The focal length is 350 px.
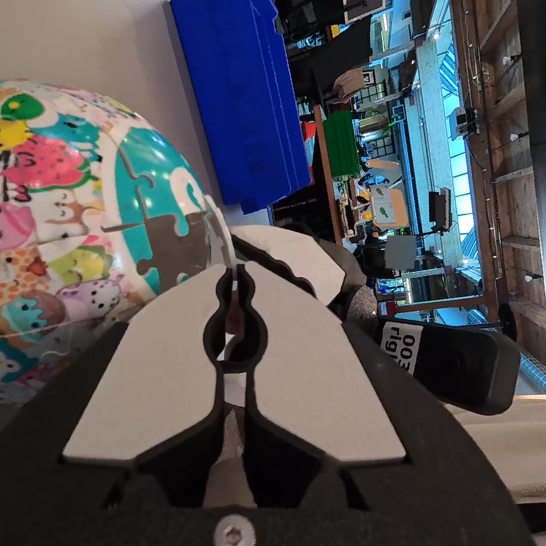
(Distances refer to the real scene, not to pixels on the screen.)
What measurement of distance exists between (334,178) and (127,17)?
1.508 metres

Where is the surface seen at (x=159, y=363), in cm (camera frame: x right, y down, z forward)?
(-2.7, 2.2, 7.9)

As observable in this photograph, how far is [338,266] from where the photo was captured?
215mm

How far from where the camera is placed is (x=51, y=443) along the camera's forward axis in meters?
0.059

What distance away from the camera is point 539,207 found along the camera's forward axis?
3880mm

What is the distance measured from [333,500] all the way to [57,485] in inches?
1.79

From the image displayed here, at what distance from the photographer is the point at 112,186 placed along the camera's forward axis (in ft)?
0.341

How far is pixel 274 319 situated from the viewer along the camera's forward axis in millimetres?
96

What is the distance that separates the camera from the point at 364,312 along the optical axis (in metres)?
0.242

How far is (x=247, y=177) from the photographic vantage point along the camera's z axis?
49.0 cm

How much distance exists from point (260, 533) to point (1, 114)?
0.123 metres

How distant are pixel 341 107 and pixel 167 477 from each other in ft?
18.313

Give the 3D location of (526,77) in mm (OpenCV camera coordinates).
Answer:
(2410, -1855, 3785)

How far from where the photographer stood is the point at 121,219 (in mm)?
103

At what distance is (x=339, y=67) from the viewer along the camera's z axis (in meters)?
2.219

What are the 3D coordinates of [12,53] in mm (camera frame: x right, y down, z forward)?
(-167, -139, 218)
